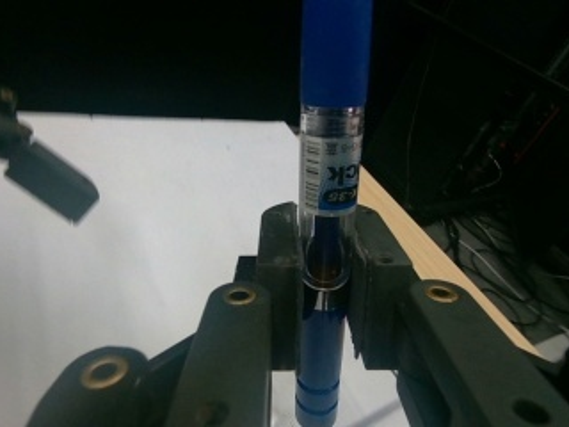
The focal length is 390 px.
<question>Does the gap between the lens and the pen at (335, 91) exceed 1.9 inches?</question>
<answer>Yes</answer>
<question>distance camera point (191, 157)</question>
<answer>Close to 16.3 inches.</answer>
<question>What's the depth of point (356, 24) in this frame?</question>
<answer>Its depth is about 2.6 inches.</answer>
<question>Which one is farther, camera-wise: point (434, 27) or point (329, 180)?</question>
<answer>Point (434, 27) is farther.</answer>
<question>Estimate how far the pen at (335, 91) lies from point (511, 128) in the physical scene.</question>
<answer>Straight line: 68.5 inches.</answer>
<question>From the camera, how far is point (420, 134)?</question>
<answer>It's roughly 55.1 inches from the lens.</answer>
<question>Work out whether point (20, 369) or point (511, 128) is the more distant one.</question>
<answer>The farther one is point (511, 128).</answer>
